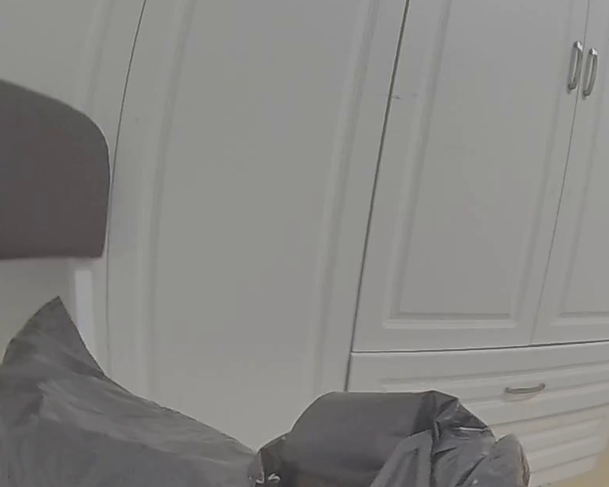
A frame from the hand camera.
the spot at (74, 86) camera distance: 57.5 cm
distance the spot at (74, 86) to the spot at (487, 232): 72.4 cm
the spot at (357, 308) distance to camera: 69.4 cm
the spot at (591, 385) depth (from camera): 80.4 cm
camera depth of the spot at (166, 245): 63.6 cm
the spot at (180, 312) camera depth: 65.9 cm
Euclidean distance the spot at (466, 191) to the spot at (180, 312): 52.0 cm
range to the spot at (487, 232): 70.0 cm
